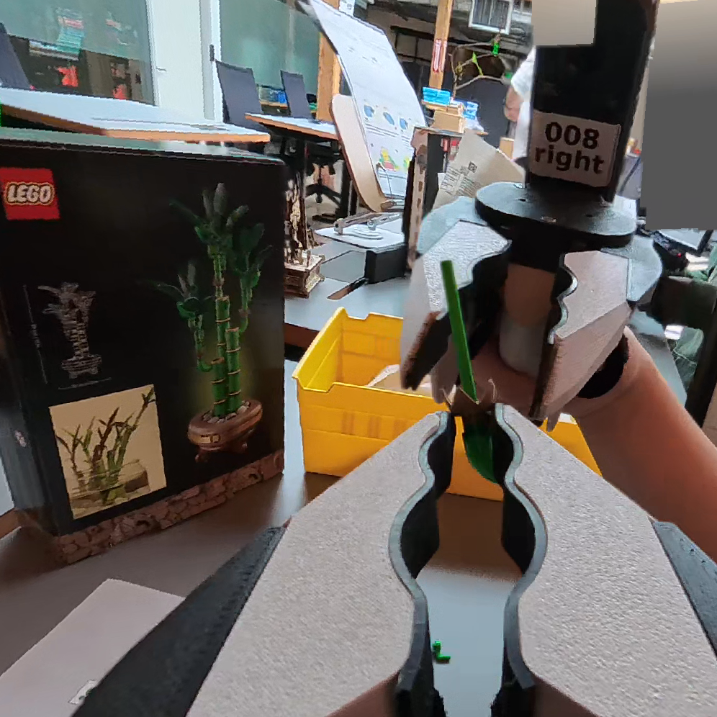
Q1. Based on this photo, what's the distance between the spot at pixel (607,687) and the spot at pixel (268,678) in millimetres?
A1. Best guess: 41 mm.

Q2. At what distance from the camera does the spot at pixel (197,252) appear in millimetres?
A2. Roughly 436 mm from the viewpoint.

Q3. What distance is the spot at pixel (268,678) from the camera at in millimetres?
A3. The camera is 69 mm from the spot at pixel (268,678).

